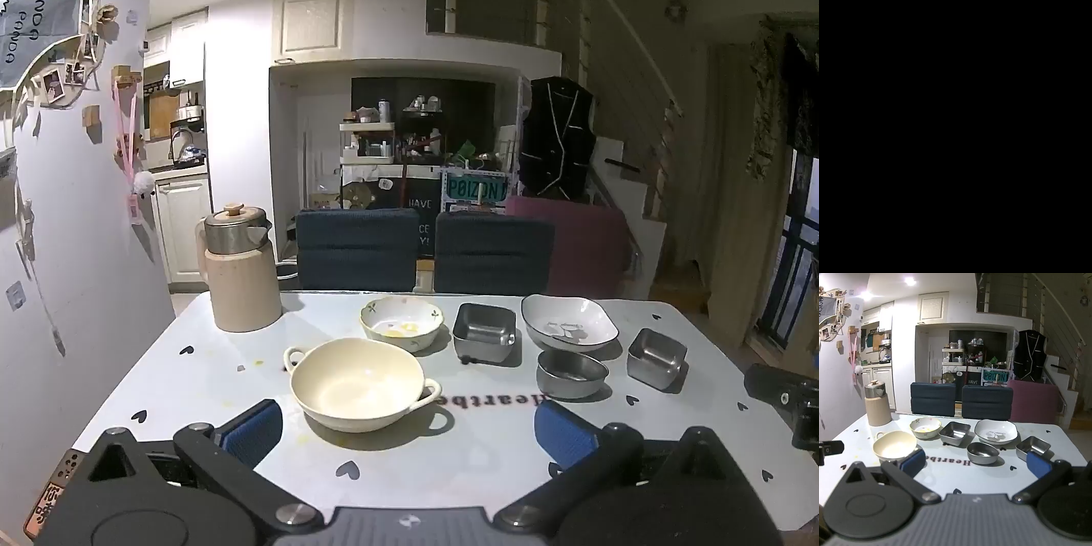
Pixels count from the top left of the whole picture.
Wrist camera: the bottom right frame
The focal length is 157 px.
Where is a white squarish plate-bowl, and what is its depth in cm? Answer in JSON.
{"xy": [996, 431], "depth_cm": 76.5}
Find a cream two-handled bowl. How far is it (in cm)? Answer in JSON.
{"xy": [894, 446], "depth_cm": 58.9}
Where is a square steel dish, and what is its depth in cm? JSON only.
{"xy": [955, 433], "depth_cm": 73.4}
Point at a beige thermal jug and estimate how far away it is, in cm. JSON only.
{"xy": [877, 404], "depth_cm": 69.7}
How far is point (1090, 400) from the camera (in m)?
2.443
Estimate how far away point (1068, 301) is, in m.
1.714
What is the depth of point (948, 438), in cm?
63.1
